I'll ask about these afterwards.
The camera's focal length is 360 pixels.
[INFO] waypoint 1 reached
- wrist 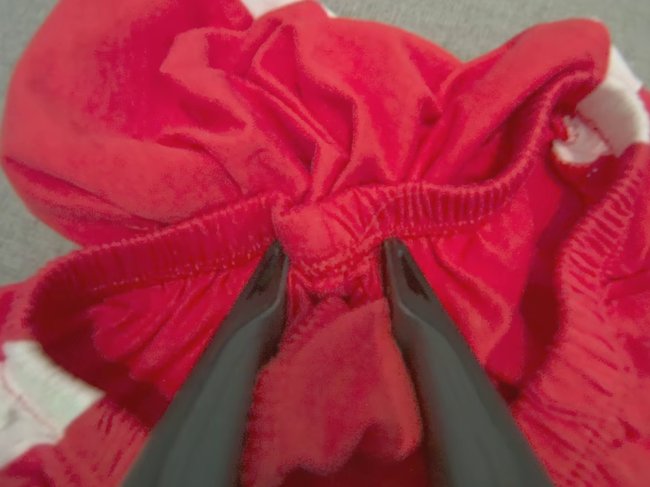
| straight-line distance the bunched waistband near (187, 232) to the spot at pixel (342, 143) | 4.7 cm. |
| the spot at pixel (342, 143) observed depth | 9.5 cm. |
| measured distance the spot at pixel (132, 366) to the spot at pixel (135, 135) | 6.3 cm. |
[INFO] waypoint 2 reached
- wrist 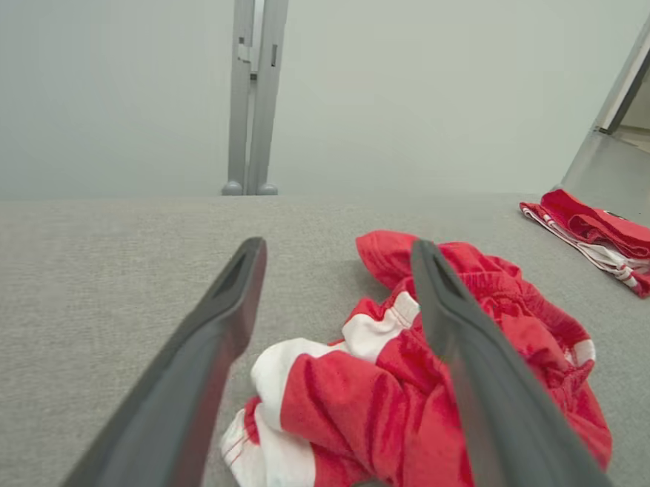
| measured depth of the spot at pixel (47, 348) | 21.1 cm. |
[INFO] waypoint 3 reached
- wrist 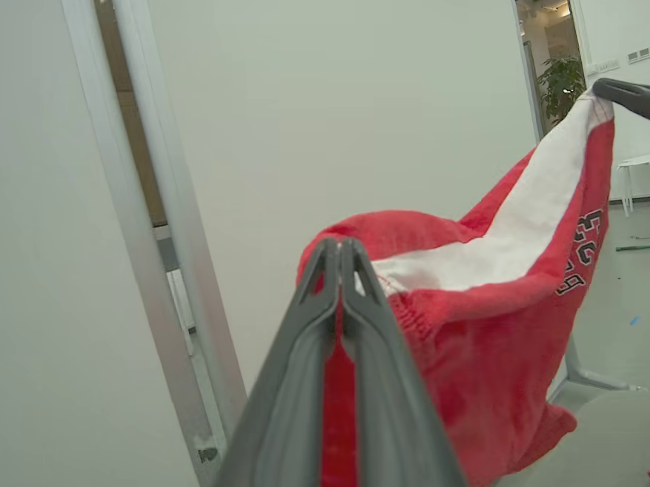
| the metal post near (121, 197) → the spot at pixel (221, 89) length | 19.2 cm. |
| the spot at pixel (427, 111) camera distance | 69.3 cm. |
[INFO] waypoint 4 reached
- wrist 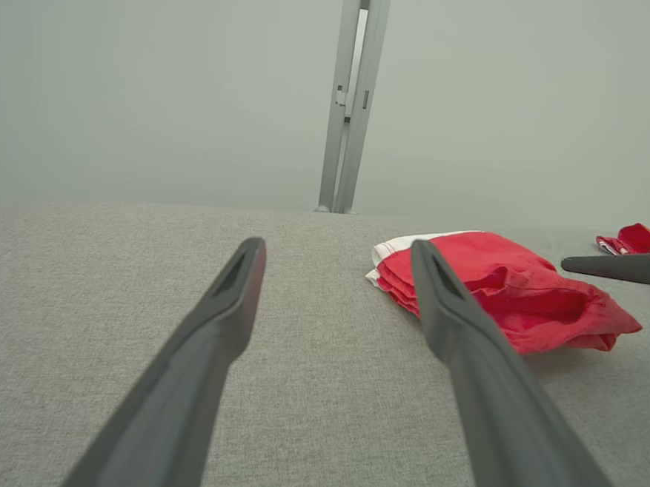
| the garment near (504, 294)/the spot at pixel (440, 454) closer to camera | The spot at pixel (440, 454). |
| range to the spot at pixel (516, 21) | 67.2 cm. |
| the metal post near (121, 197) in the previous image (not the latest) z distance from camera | 41.0 cm. |
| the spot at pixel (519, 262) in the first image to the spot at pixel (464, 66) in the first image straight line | 5.7 cm. |
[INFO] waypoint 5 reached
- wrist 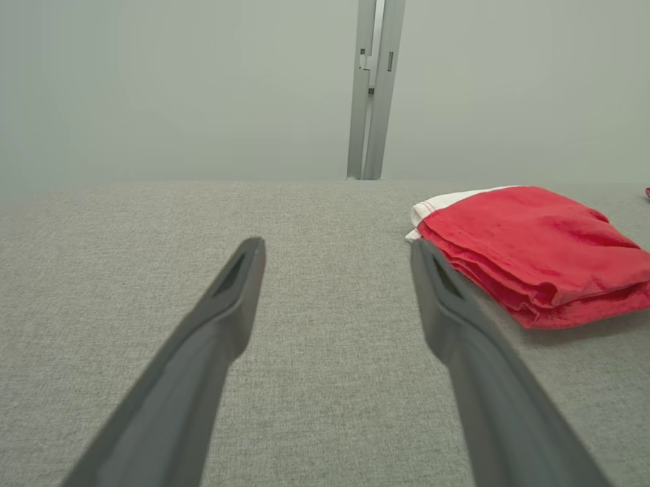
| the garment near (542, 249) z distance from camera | 26.2 cm. |
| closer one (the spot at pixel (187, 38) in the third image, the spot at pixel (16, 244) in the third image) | The spot at pixel (16, 244) in the third image. |
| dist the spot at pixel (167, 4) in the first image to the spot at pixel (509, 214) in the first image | 11.8 cm. |
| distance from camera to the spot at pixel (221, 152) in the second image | 68.4 cm. |
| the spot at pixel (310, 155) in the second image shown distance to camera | 74.6 cm. |
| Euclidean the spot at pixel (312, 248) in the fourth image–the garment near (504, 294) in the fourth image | 19.6 cm. |
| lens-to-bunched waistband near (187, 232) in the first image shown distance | 9.4 cm. |
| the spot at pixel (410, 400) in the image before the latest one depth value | 24.9 cm. |
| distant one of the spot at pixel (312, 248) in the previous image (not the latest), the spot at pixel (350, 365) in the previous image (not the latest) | The spot at pixel (312, 248) in the previous image (not the latest). |
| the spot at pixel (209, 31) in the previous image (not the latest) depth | 63.0 cm. |
